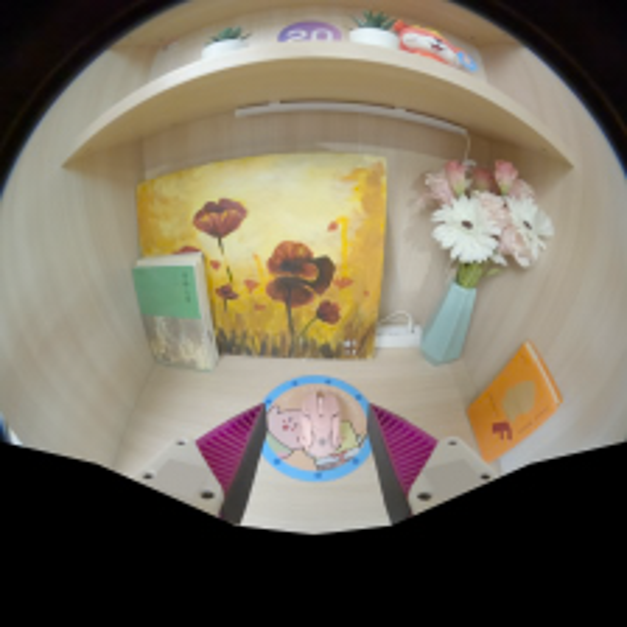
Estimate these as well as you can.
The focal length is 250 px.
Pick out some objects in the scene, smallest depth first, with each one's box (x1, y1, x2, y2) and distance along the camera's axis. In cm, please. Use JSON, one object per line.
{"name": "white and pink flower", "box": [445, 160, 470, 196], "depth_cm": 27.8}
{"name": "white light bar", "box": [235, 101, 467, 137], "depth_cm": 28.4}
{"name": "white and pink flower", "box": [473, 168, 498, 193], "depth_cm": 29.1}
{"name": "white and pink flower", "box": [431, 196, 501, 263], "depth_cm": 29.4}
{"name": "white and pink flower", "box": [425, 171, 453, 204], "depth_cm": 31.7}
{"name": "round blue coaster", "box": [263, 375, 372, 481], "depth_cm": 33.7}
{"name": "pink toy", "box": [300, 392, 341, 459], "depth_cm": 34.9}
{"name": "pink toy", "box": [266, 406, 302, 451], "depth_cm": 39.7}
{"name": "yellow flower painting", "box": [137, 151, 386, 358], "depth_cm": 40.9}
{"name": "green book", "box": [132, 252, 218, 369], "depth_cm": 41.5}
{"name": "light blue vase", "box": [420, 283, 476, 364], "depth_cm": 43.5}
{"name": "white power strip", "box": [375, 325, 423, 347], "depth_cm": 53.8}

